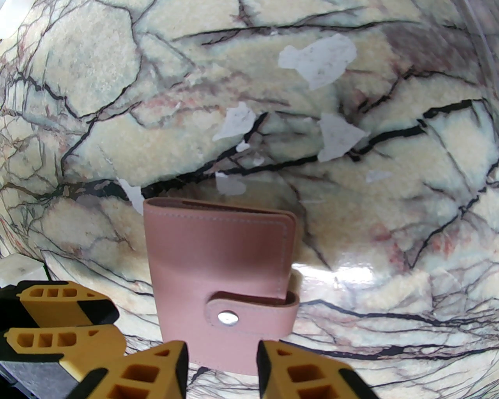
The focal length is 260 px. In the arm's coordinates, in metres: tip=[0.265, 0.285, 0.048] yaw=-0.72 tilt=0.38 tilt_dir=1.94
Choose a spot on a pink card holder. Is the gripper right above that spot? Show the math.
Pink card holder: pixel (220, 261)
Where the gripper would land: (251, 289)
Error right in the picture ≈ -0.015 m
Error up in the picture ≈ 0.013 m
Picture right, in the arm's axes = (cos(yaw), sin(yaw)) = (cos(-0.72), sin(-0.72)) = (0.752, -0.659)
Picture up, in the arm's axes = (-sin(yaw), cos(yaw)) = (0.659, 0.752)
Move = error right × picture right + error up × picture up = -0.015 × (0.752, -0.659) + 0.013 × (0.659, 0.752) = (-0.003, 0.020) m
Goal = tip + move = (0.265, 0.285) + (-0.003, 0.020) = (0.262, 0.305) m
Length of the move = √((-0.003)² + 0.020²) = 0.02022 m
Lined up (within 0.02 m)? 0.02022 ≥ 0.02, so no
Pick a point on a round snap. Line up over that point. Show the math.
Round snap: pixel (227, 318)
Where the gripper would land: (251, 289)
Error right in the picture ≈ -0.010 m
Error up in the picture ≈ -0.016 m
Picture right, in the arm's axes = (cos(yaw), sin(yaw)) = (cos(-0.72), sin(-0.72)) = (0.752, -0.659)
Picture up, in the arm's axes = (-sin(yaw), cos(yaw)) = (0.659, 0.752)
Move = error right × picture right + error up × picture up = -0.010 × (0.752, -0.659) + (-0.016) × (0.659, 0.752) = (-0.018, -0.005) m
Goal = tip + move = (0.265, 0.285) + (-0.018, -0.005) = (0.247, 0.280) m
Length of the move = √((-0.018)² + (-0.005)²) = 0.019 m
Lined up before moving (within 0.02 m)? 0.019 < 0.02, so yes
